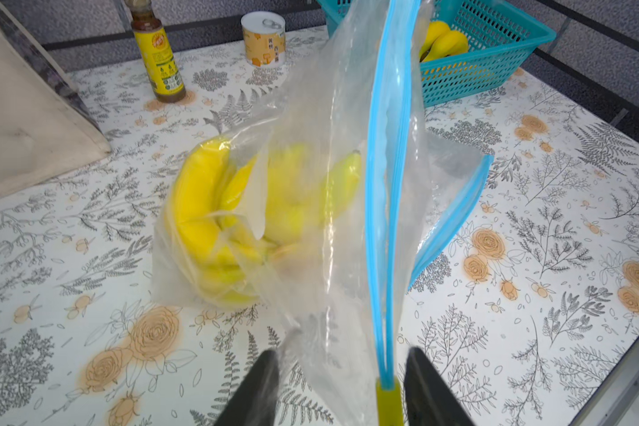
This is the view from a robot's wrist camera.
### Can you see if the slider at (390, 406) is left of the fingertips? Yes or no?
No

